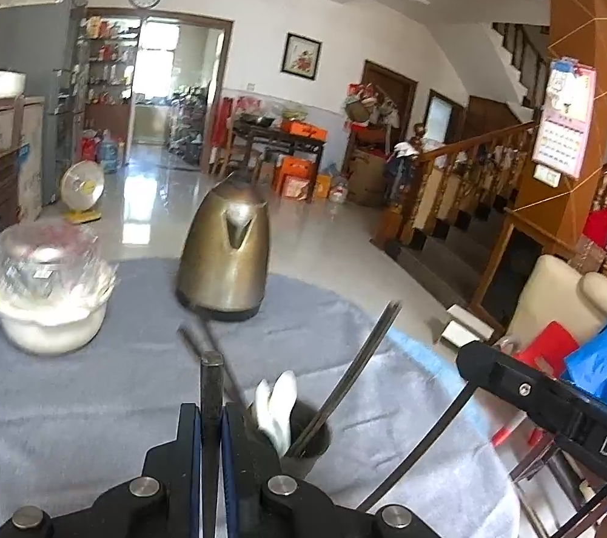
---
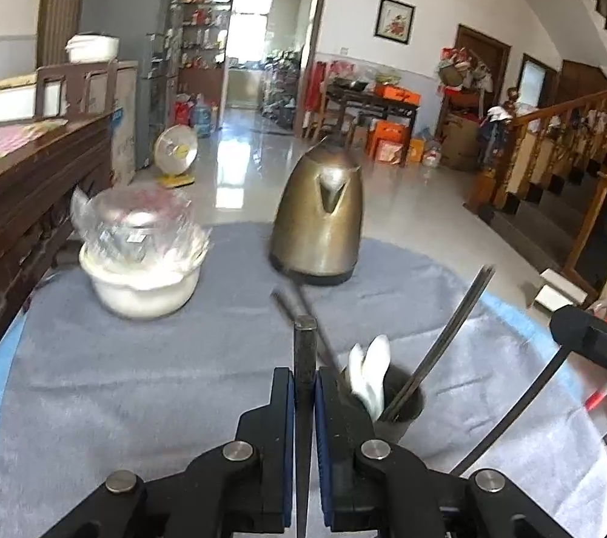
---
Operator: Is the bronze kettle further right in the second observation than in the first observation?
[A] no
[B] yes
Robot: [B]
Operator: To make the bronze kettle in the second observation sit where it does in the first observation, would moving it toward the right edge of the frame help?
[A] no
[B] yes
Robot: [A]
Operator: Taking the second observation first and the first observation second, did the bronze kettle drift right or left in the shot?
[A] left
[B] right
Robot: [A]
